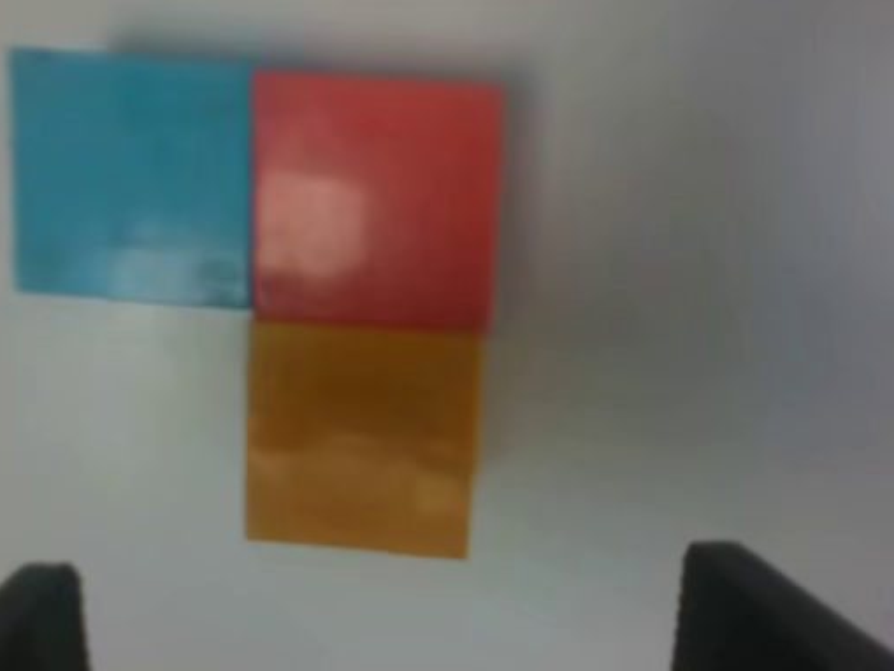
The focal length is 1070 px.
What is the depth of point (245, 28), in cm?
22.5
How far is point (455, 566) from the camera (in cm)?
24.0
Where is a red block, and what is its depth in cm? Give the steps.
Location: (374, 202)
Opposite edges: (365, 325), (382, 76)
Size in the image = sqrt((382 - 365)^2 + (325 - 76)^2) = 250 px
True size: about 4.1 cm
Depth = focal length * true size / size in the image = 1070 * 4.1 / 250 = 17.5 cm
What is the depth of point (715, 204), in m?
0.22
